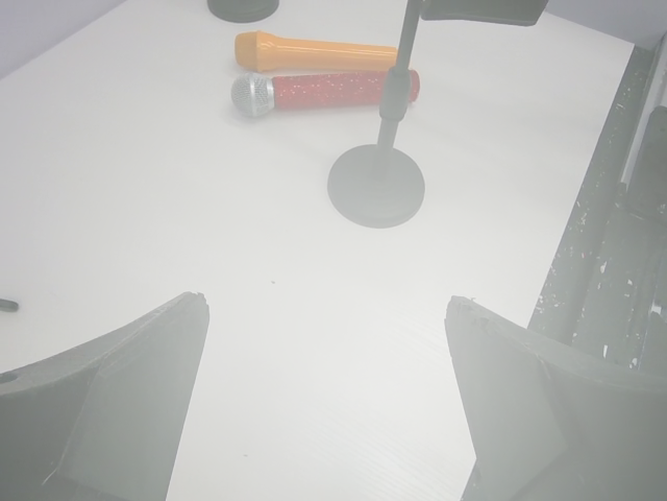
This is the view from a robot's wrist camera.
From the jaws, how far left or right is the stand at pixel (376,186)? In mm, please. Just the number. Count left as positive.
-51

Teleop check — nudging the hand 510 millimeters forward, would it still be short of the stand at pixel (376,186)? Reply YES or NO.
NO

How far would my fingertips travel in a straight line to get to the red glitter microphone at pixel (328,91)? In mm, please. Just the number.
408

